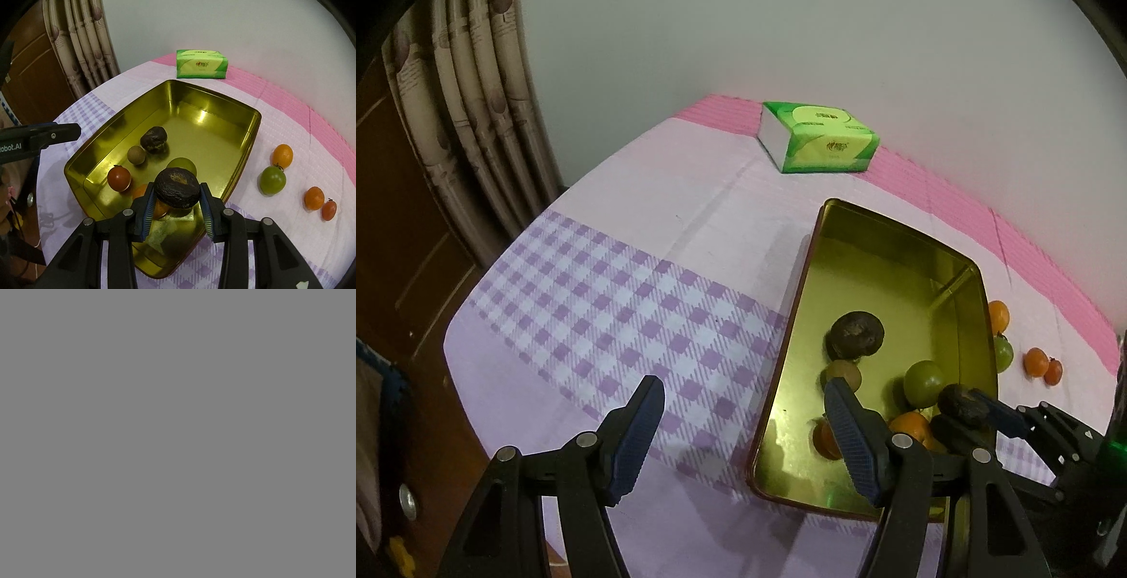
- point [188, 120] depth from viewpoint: 0.23 metres
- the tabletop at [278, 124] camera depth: 0.22 metres
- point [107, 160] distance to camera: 0.19 metres
